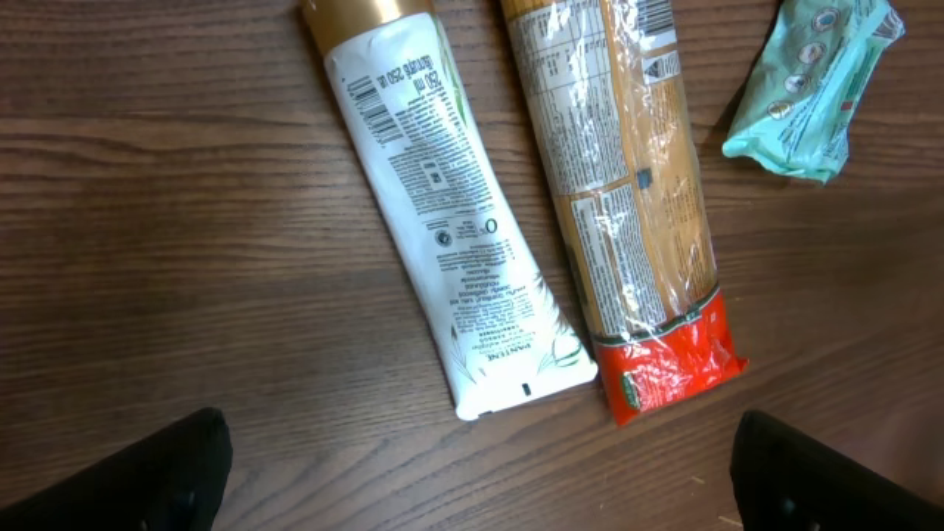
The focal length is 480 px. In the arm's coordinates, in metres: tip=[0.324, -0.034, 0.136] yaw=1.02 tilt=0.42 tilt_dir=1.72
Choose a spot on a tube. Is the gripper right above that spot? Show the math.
Tube: pixel (512, 353)
Spot straight below the gripper: (372, 281)
Error right in the picture ≈ 0.060 m
Error up in the picture ≈ -0.030 m
Picture right, in the arm's axes = (cos(yaw), sin(yaw)) = (cos(1.02), sin(1.02)) = (0.523, 0.852)
Picture up, in the arm's axes = (-sin(yaw), cos(yaw)) = (-0.852, 0.523)
Move = error right · picture right + error up · picture up = 0.060 · (0.523, 0.852) + (-0.030) · (-0.852, 0.523) = (0.057, 0.035) m
Goal = tip + move = (0.324, -0.034) + (0.057, 0.035) = (0.381, 0.001) m
Length of the move = √(0.057² + 0.035²) = 0.067 m
Lined up (within 0.02 m)? 0.067 ≥ 0.02, so no
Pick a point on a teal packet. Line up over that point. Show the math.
Teal packet: pixel (834, 34)
Spot straight below the gripper: (372, 281)
Error right in the picture ≈ 0.248 m
Error up in the picture ≈ 0.130 m
Picture right, in the arm's axes = (cos(yaw), sin(yaw)) = (cos(1.02), sin(1.02)) = (0.523, 0.852)
Picture up, in the arm's axes = (-sin(yaw), cos(yaw)) = (-0.852, 0.523)
Move = error right · picture right + error up · picture up = 0.248 · (0.523, 0.852) + 0.130 · (-0.852, 0.523) = (0.019, 0.279) m
Goal = tip + move = (0.324, -0.034) + (0.019, 0.279) = (0.343, 0.245) m
Length of the move = √(0.019² + 0.279²) = 0.280 m
Lined up before moving (within 0.02 m)? 0.280 ≥ 0.02, so no
